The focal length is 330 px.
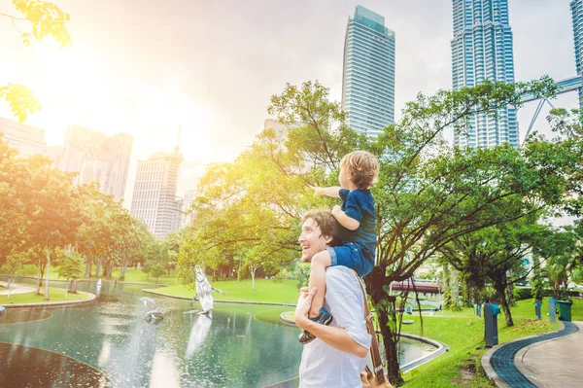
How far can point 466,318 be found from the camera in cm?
1994

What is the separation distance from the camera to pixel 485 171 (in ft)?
24.2

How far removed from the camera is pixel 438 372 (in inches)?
319

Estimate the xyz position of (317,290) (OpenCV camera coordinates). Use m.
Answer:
(0.13, 0.48, 1.67)

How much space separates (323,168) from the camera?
969cm

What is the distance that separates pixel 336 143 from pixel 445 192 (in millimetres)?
3409

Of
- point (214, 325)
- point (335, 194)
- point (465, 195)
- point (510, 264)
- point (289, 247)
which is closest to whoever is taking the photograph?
point (335, 194)

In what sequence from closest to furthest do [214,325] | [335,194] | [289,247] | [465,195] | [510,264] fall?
[335,194] < [465,195] < [289,247] < [510,264] < [214,325]

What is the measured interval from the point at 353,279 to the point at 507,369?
797 cm

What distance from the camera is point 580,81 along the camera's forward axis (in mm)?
36719

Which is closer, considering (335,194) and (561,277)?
(335,194)

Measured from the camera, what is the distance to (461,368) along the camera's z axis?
823 cm

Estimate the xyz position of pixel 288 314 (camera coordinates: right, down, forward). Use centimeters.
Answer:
(-27, 940, 2611)

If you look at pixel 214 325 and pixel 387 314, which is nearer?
pixel 387 314

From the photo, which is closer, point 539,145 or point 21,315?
point 539,145

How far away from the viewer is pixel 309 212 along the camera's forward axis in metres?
2.02

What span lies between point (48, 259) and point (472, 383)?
1160 inches

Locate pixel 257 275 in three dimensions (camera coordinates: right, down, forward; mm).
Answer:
(-5592, 13233, 54281)

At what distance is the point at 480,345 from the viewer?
11141mm

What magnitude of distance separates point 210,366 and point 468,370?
9140 mm

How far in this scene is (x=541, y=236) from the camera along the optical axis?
13.7 m

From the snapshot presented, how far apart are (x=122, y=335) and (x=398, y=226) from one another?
51.4ft

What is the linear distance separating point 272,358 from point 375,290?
8.11 m
